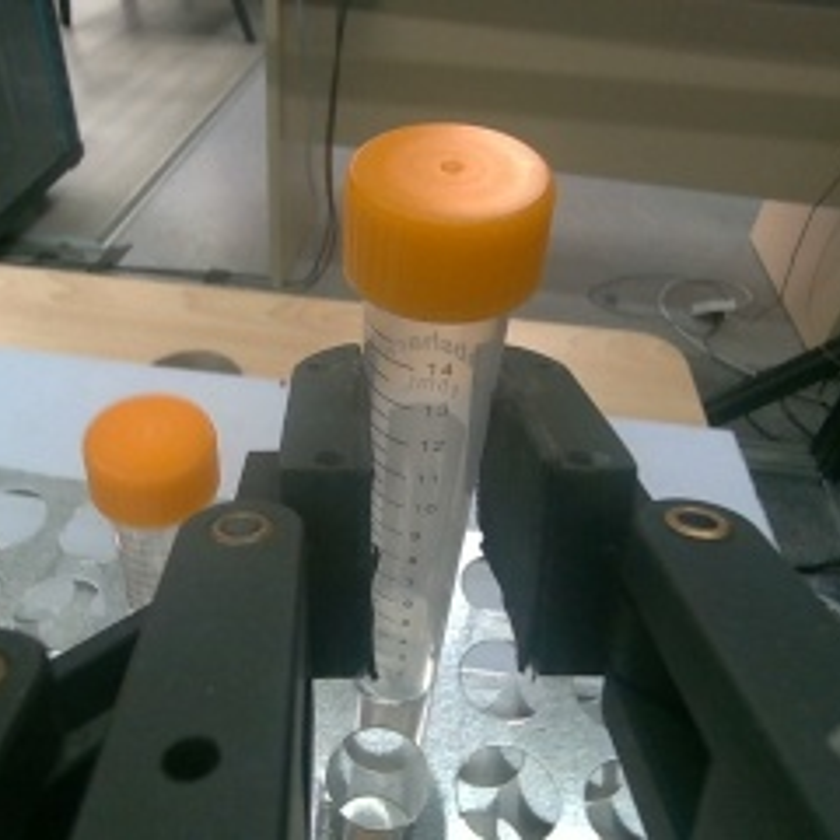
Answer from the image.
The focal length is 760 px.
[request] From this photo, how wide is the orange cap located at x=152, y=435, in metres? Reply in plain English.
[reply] The orange cap located at x=152, y=435 is approximately 0.020 metres in width.
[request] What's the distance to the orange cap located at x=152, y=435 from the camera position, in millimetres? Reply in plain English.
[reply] From where the picture was taken, the orange cap located at x=152, y=435 is about 122 millimetres away.
